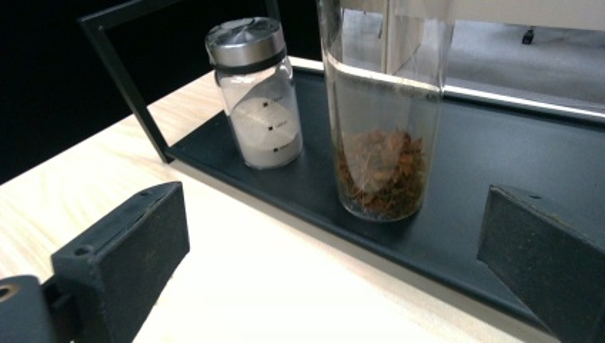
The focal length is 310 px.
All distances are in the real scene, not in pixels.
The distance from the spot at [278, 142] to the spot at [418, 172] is 0.112 m.
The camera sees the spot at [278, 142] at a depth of 0.251 m.
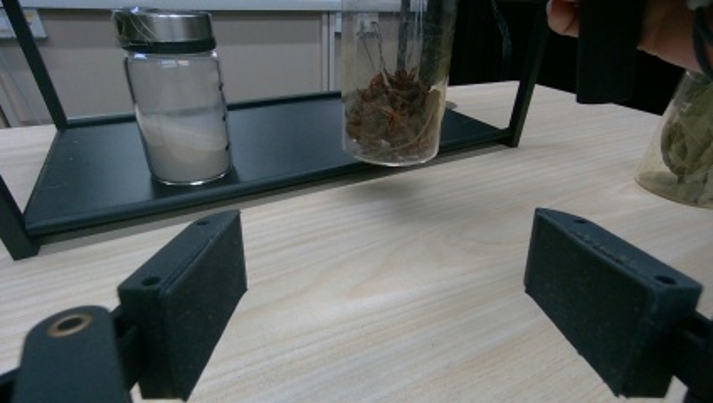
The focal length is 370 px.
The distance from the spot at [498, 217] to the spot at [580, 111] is 0.343 m.
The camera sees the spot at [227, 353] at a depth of 0.149 m.
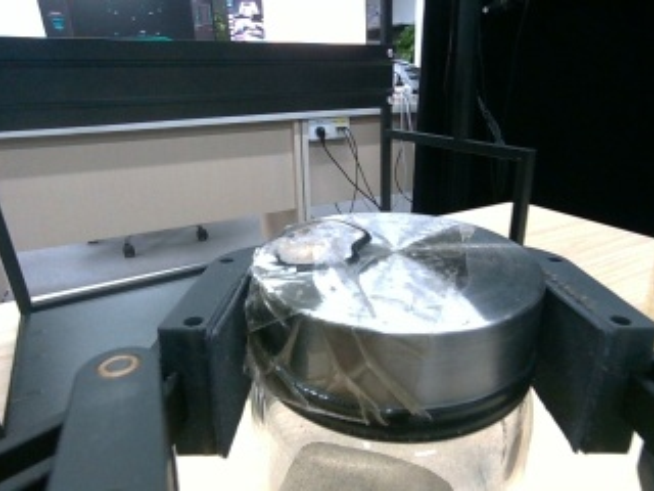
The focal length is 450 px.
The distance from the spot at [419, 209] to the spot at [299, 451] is 1.601 m.
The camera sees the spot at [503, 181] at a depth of 1.466 m.
